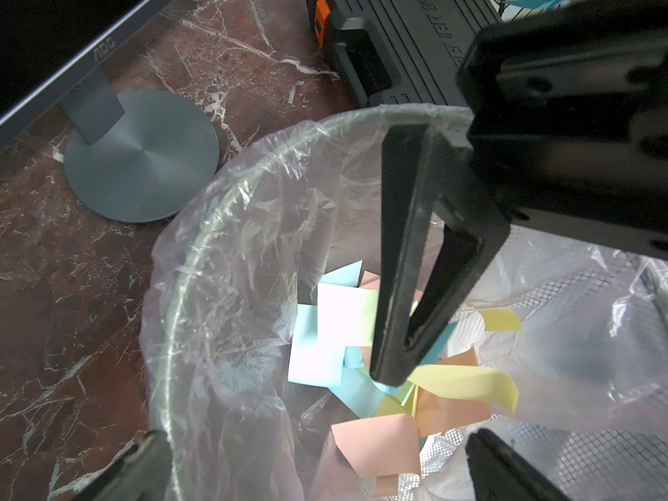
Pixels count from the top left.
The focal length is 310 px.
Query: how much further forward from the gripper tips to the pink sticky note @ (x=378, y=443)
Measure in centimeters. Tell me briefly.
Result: 10.6 cm along the approach axis.
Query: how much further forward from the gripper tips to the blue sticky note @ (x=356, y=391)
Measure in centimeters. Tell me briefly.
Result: 14.8 cm along the approach axis.
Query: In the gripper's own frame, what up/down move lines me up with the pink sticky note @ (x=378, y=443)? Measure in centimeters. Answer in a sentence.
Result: The gripper should go 15.3 cm down.
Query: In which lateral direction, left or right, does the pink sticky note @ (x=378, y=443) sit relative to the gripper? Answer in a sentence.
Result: It's right for the pink sticky note @ (x=378, y=443).
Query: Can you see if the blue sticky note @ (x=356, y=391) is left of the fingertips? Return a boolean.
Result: False
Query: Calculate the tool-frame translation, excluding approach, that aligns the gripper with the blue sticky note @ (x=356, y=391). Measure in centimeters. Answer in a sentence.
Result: Move 3.7 cm right and 14.2 cm down.
